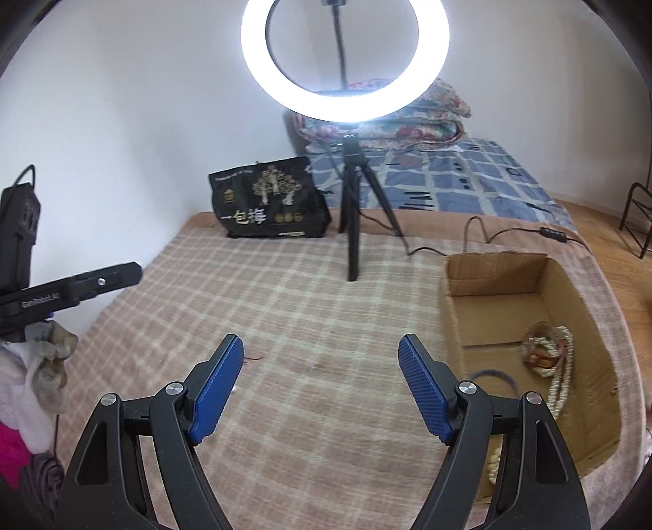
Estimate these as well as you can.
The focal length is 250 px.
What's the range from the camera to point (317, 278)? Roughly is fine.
around 37 cm
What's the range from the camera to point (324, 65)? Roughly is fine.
around 112 cm
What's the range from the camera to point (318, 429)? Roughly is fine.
around 20 cm
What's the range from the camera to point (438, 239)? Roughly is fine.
around 38 cm
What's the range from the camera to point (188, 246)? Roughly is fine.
around 53 cm
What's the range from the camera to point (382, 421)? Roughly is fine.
around 19 cm
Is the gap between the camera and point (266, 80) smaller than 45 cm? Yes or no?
yes
